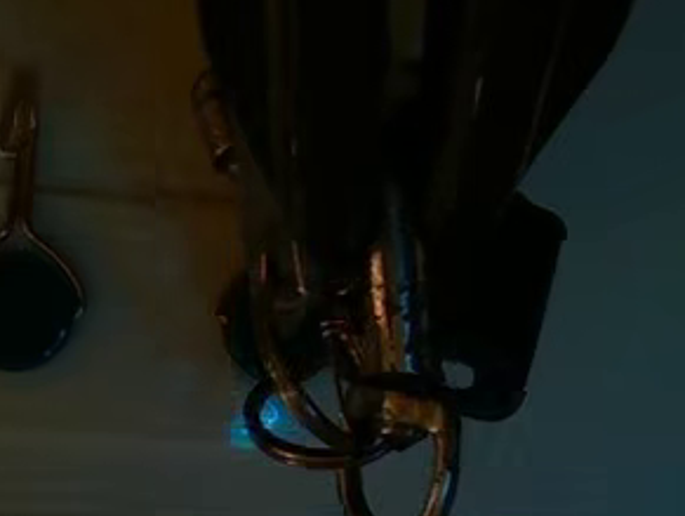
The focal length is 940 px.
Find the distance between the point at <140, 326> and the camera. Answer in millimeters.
It's roughly 173 mm from the lens.
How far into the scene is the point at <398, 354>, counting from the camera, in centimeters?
Estimated at 9.3 cm.
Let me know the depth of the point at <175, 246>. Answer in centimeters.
17.2 cm, roughly.
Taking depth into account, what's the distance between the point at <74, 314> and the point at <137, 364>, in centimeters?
1.5 cm
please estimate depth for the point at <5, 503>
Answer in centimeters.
The camera is 17.0 cm from the point at <5, 503>.
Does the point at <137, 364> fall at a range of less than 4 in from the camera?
No
